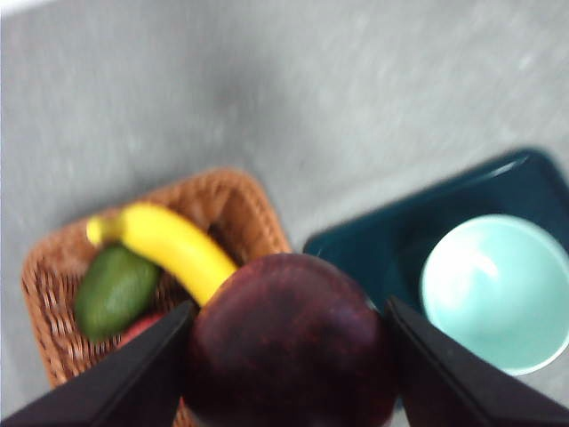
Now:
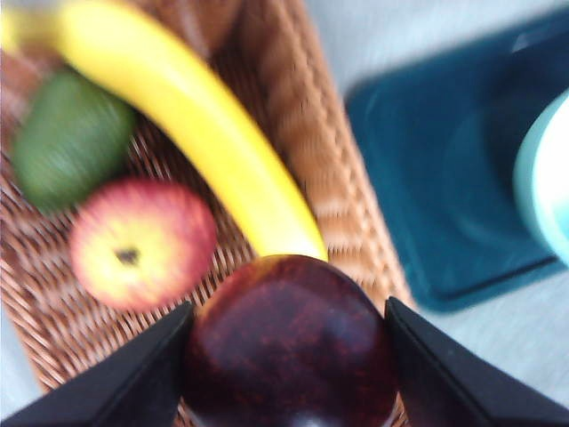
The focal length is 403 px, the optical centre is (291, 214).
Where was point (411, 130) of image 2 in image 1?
[349, 268]
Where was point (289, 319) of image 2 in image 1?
moved
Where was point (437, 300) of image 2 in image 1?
hidden
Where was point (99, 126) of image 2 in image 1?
[135, 279]
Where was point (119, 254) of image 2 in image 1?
hidden
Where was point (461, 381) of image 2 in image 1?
on the gripper
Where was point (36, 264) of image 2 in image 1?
hidden
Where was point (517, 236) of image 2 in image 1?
hidden
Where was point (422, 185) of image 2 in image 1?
hidden
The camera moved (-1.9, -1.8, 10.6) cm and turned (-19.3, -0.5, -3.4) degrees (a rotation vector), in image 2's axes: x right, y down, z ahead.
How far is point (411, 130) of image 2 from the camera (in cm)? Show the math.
In image 1: (349, 268)
Lens distortion: small
Corrected for the turn = (349, 268) rotated by (19.3, 0.5, 3.4) degrees = (354, 134)
Shift in x = 354 - 411 = -57 px
Pixels from centre = 354 - 291 = 63 px
Depth = (focal length * move right - pixels from centre * move ahead) / shift = (403 * (-1.9) - 63 * 10.6) / (-57) = (-765.7 - 667.8) / (-57) = -1433.5 / (-57) = 25.1 cm
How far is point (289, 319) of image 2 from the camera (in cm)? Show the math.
In image 1: it moved, so can't triangulate
Estimated depth ~ 9.5 cm
